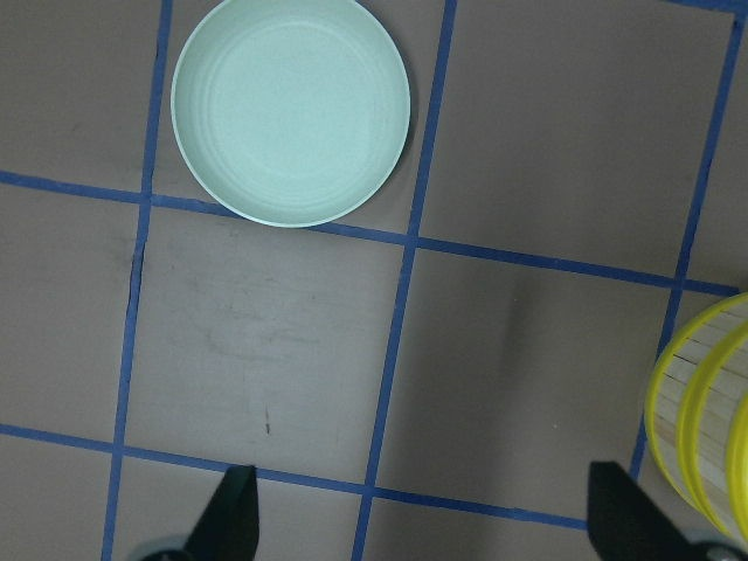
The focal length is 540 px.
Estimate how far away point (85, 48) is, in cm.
47.5
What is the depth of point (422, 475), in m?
0.512
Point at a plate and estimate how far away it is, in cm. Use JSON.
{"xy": [292, 94], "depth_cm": 47.2}
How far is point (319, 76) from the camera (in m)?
0.469
